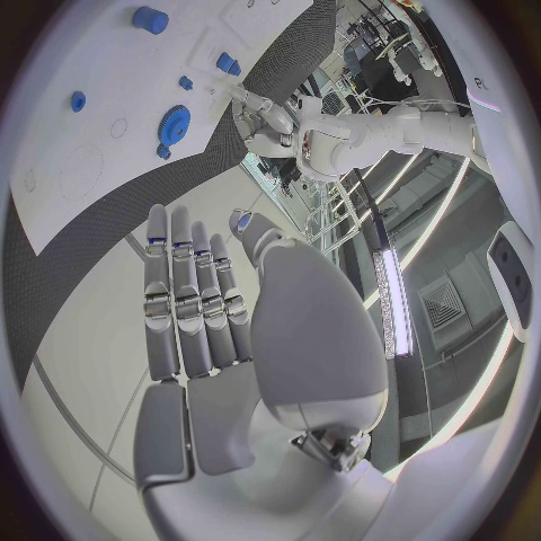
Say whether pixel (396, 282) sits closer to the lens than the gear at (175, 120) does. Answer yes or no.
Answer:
no
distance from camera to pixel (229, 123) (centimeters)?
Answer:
Seen from the camera, pixel (229, 123) lies at a depth of 33.6 cm.
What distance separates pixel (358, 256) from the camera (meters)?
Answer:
The z-distance from the camera to pixel (358, 256) is 2.089 m.
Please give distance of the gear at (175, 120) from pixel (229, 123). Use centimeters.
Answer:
Between the gear at (175, 120) and pixel (229, 123), the distance is 21.8 cm.
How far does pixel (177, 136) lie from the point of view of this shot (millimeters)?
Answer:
The distance from the camera to pixel (177, 136) is 193 mm.
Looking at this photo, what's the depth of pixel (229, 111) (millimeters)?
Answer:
In camera coordinates, pixel (229, 111) has a depth of 282 mm.
